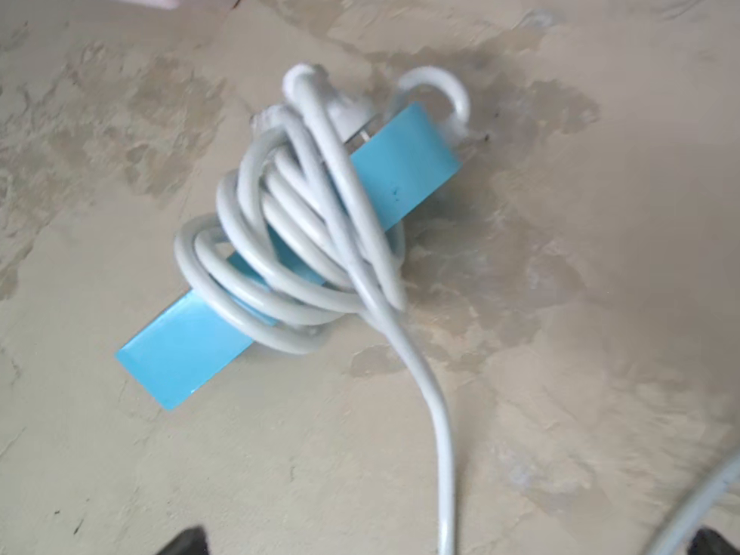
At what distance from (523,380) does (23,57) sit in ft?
1.32

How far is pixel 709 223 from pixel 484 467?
0.14m

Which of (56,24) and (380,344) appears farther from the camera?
(56,24)

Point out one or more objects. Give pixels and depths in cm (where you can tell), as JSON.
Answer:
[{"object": "power strip", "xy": [183, 356], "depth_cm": 22.2}, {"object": "cord", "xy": [297, 206]}]

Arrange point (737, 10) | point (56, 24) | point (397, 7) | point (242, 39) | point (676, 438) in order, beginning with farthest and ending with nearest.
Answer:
point (56, 24)
point (242, 39)
point (397, 7)
point (737, 10)
point (676, 438)

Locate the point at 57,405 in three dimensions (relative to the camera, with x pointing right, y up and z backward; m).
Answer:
(-0.168, -0.066, -0.311)

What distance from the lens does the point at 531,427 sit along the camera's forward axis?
21.6 centimetres

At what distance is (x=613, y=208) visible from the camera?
0.23 meters

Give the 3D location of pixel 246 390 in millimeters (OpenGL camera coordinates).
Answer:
(-60, -53, -272)

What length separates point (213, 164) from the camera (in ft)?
1.04

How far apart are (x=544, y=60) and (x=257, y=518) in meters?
0.26

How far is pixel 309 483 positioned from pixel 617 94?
231mm

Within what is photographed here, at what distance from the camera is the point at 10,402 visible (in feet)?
1.06

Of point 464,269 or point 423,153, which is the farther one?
point 464,269

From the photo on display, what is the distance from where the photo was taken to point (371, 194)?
20.6 cm

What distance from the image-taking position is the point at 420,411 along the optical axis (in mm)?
236

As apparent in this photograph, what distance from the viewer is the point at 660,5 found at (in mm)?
242

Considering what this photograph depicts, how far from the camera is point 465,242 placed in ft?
0.81
